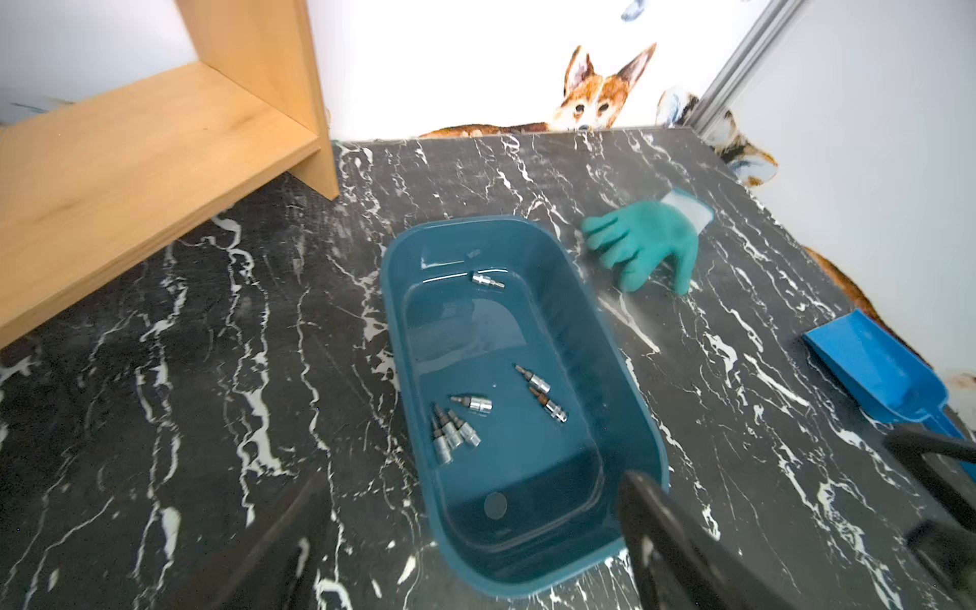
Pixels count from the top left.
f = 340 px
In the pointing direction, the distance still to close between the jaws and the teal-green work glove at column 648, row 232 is 13.3 in.
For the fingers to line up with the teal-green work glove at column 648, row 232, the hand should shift 8.2 in to the right.
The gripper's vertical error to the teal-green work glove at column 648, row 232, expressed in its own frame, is 1.3 in down.
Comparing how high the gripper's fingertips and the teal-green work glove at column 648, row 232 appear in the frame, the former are lower.
